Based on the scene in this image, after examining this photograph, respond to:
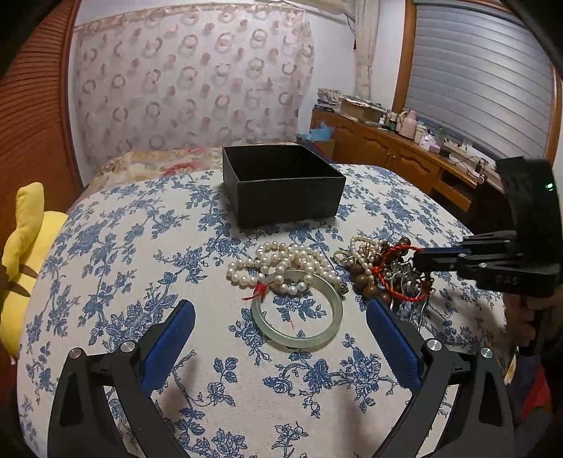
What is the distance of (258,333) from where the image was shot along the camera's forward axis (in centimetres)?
14.6

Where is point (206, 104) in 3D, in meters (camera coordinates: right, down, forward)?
(-0.679, -1.229, 1.612)

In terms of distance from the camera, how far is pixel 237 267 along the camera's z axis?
0.193m

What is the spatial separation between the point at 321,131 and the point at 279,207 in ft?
6.144

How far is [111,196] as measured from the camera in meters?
0.270

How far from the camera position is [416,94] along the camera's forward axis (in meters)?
1.336

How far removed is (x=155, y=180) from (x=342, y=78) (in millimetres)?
2489

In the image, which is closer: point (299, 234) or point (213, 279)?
point (213, 279)

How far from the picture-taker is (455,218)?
0.338 metres

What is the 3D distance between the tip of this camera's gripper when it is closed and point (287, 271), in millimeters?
55

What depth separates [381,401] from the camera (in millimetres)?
107

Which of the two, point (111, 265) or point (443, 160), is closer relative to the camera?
point (111, 265)

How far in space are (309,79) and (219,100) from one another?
3.090 feet

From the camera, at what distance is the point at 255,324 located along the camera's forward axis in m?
0.152

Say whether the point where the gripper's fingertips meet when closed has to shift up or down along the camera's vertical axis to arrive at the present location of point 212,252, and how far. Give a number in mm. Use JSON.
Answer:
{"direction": "up", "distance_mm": 23}

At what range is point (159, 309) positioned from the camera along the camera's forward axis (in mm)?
147

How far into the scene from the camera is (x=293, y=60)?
157.4 centimetres

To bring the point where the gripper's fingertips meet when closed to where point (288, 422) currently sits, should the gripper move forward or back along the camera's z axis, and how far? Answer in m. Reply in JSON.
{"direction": "back", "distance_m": 0.033}

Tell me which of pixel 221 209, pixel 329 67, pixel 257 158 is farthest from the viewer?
pixel 329 67

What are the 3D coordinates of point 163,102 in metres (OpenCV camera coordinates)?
(-1.035, -1.210, 1.416)

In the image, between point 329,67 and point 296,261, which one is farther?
point 329,67

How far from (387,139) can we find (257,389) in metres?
1.686

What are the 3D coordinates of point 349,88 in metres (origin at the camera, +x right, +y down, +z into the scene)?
(0.790, -1.742, 1.955)

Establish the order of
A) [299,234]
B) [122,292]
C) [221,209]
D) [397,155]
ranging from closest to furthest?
[122,292], [299,234], [221,209], [397,155]

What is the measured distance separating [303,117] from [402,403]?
2.448 metres

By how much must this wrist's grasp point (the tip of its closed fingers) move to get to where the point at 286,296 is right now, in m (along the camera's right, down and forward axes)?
(0.005, 0.012, 0.045)

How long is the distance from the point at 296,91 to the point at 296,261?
2211mm
